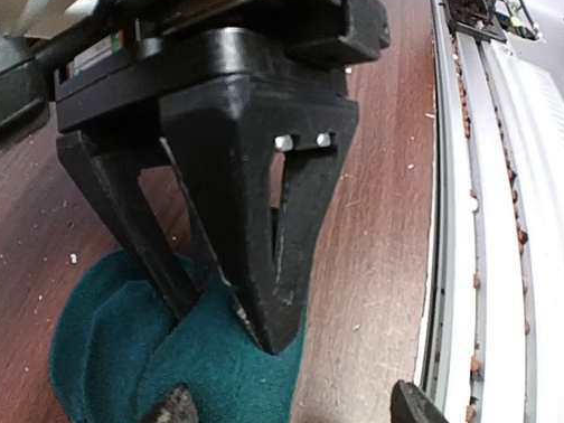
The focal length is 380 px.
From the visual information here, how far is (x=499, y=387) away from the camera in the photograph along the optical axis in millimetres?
128

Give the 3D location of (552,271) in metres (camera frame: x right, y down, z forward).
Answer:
(0.144, 0.032, 0.164)

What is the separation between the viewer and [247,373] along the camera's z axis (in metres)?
0.097

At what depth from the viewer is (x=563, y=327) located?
144 mm

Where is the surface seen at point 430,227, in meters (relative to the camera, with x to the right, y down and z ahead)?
(0.074, 0.008, 0.178)

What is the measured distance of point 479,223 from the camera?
183 mm

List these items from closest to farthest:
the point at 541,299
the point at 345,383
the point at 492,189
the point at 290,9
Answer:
the point at 290,9, the point at 345,383, the point at 541,299, the point at 492,189

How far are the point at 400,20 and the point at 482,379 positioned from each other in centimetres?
33.4

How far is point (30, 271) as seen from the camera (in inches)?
5.68

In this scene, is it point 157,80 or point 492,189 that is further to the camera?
point 492,189

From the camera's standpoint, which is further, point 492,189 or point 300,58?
point 492,189

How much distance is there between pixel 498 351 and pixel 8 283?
0.221 meters

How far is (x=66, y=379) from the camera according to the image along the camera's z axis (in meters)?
0.114

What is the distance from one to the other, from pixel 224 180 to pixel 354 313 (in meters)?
0.098

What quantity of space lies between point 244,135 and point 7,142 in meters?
0.041

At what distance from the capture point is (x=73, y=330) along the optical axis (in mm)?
125

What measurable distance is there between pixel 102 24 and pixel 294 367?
108mm

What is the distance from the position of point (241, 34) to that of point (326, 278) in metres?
0.115

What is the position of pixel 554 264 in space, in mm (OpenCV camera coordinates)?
(148, 29, 166)

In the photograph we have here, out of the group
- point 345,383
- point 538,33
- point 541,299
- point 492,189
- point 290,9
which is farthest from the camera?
point 538,33

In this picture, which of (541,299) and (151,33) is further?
(541,299)

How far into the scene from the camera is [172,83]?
0.225 feet

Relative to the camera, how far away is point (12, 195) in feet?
0.552
